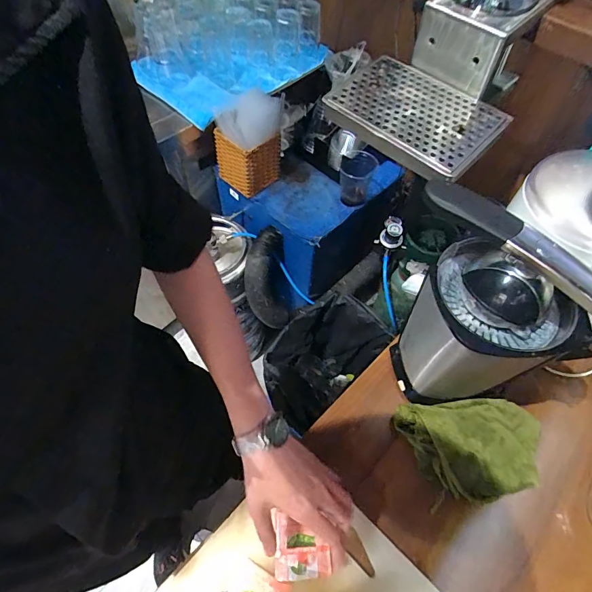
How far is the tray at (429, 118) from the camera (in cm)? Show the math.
Endpoints: (341, 83), (483, 153)
Actual span ≈ 23.7 cm
Apparent span = √((483 − 341)² + (153 − 83)²) = 158 px
Focal length ≈ 380 px
Distance from the camera = focal length × actual span / apparent span = 380 × 23.7 / 158 = 57.0 cm
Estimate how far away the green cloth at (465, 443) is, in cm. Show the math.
Endpoints: (392, 425), (539, 425)
Actual span ≈ 20.2 cm
Apparent span = 539 − 392 = 147 px
Distance from the camera = focal length × actual span / apparent span = 380 × 20.2 / 147 = 52.2 cm
